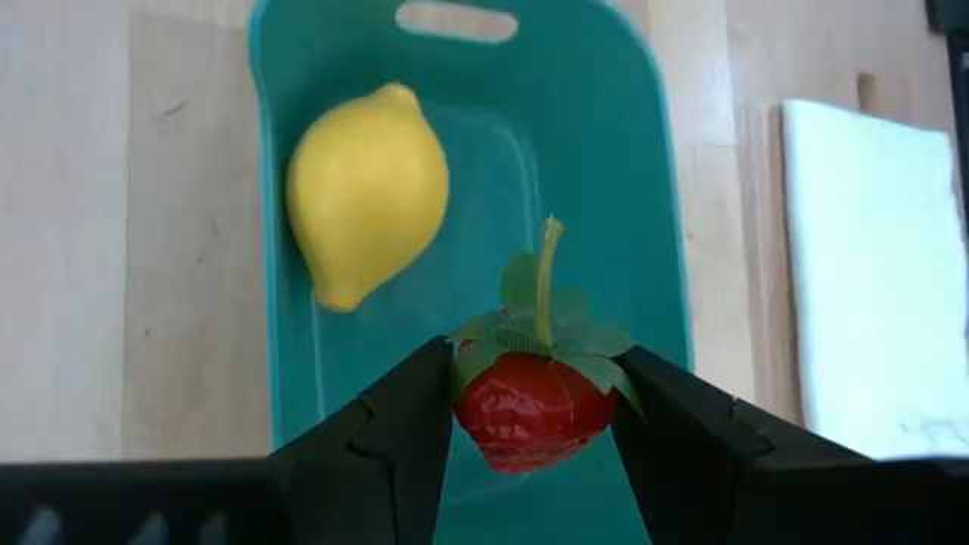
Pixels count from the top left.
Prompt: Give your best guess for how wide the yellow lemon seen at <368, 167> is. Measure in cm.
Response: 4.2 cm

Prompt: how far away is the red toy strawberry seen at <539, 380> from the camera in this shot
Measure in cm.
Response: 8.2 cm

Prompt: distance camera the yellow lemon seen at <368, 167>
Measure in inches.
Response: 4.7 in

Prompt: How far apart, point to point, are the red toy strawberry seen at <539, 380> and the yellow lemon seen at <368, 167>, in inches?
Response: 2.7 in

